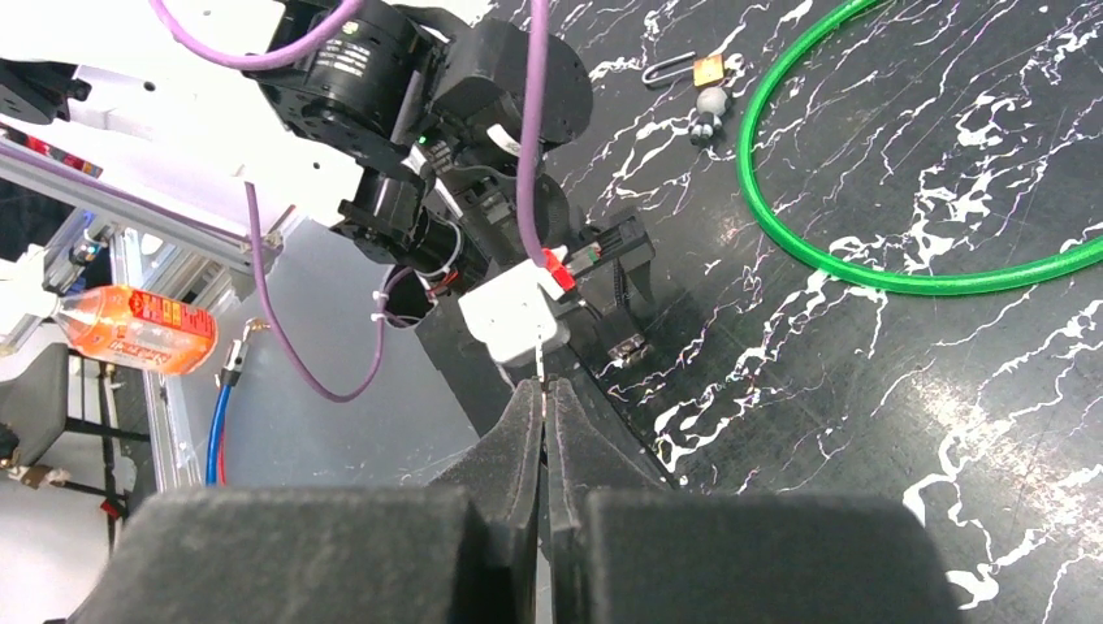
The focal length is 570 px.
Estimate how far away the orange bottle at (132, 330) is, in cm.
76.2
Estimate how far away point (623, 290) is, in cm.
48.8
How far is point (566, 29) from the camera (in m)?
0.635
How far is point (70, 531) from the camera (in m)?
2.018
